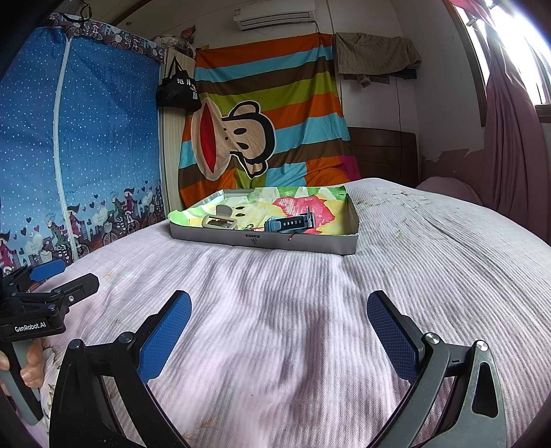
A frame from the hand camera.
Taking depth into account, the surface at (106, 169) and the surface at (282, 121) are 129.9 cm apart.
Depth comparison of the surface at (282, 121) and the surface at (142, 136): the farther is the surface at (282, 121).
The estimated depth of the surface at (442, 165) from the camera is 112.7 cm.
The difference in camera distance, the surface at (106, 169) minus the surface at (289, 325), is 56.3 cm.
Taking the surface at (112, 205) as the reference, the surface at (357, 103) is farther away by 68.7 cm.
The direct distance between the surface at (442, 165) and the surface at (142, 136) works out to 199.0 cm.
